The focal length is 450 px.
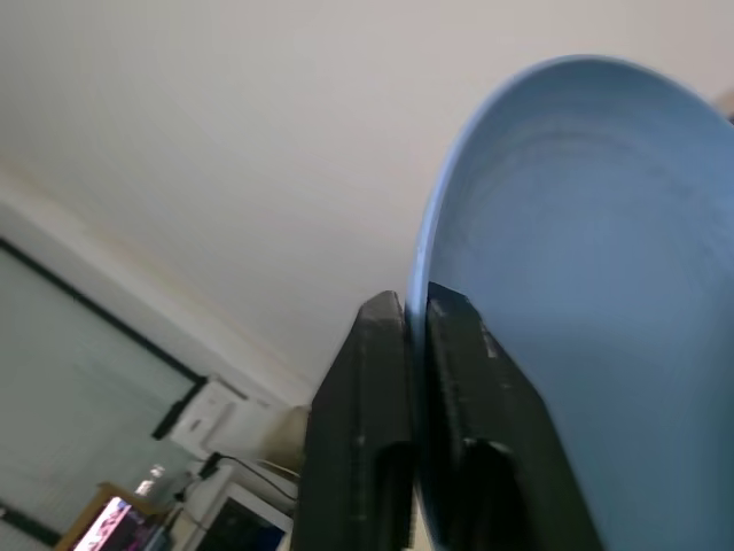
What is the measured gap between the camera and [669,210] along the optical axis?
0.528 feet

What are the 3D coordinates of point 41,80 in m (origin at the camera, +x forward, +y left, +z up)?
(0.895, 0.638, 0.388)

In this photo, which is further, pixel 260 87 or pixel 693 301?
pixel 260 87

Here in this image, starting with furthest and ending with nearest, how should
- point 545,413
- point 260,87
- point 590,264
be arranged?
point 260,87
point 590,264
point 545,413

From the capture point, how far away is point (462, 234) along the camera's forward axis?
11.3 centimetres

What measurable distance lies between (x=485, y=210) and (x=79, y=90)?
1022mm

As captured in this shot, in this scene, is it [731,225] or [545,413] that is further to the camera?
[731,225]

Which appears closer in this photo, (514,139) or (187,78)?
(514,139)

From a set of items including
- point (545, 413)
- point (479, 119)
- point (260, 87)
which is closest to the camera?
point (545, 413)

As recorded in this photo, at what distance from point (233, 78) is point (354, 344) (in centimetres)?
83.6

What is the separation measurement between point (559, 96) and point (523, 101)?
0.018 m

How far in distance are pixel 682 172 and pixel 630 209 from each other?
1.04 inches

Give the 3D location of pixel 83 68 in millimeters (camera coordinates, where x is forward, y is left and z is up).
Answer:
(849, 527, 392)

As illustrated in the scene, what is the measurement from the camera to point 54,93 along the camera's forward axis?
906mm

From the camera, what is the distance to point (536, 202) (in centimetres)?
13.5

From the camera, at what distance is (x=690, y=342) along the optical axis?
152 mm

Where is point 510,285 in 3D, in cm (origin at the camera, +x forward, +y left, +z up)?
(12.5, -4.2, -0.3)

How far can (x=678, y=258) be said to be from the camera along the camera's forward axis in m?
0.161

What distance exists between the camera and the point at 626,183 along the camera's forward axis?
154 mm

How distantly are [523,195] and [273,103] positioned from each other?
0.752m

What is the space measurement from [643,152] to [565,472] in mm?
136

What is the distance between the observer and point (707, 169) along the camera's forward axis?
15.9cm

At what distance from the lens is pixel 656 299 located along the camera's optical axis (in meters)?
0.153
